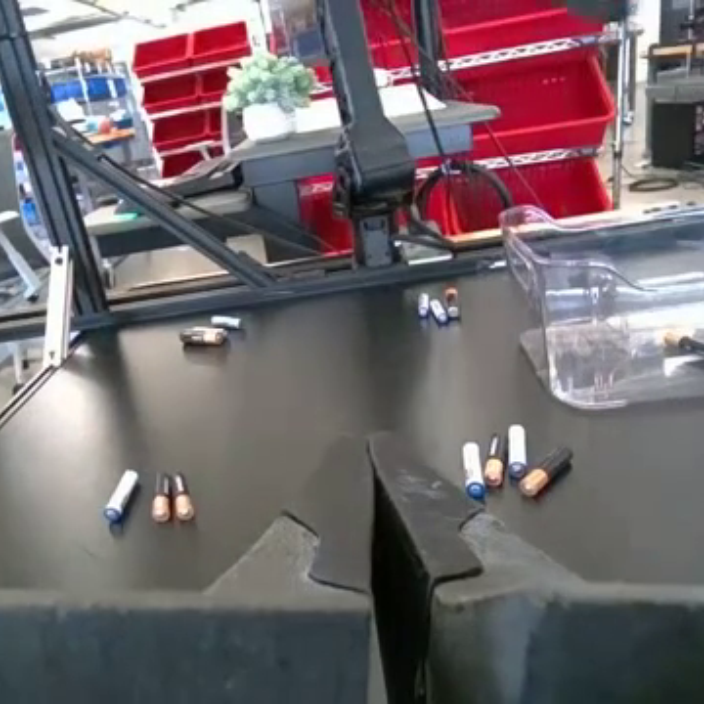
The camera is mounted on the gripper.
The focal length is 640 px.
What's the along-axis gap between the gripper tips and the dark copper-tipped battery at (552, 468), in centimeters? About 21.8 centimeters.
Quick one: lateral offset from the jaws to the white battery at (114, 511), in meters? 0.124 meters left.
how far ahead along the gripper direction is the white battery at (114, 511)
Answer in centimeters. About 24.2 centimeters.
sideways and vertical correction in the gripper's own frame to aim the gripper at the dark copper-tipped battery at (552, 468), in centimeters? 13.5 centimeters right, 12.8 centimeters down.
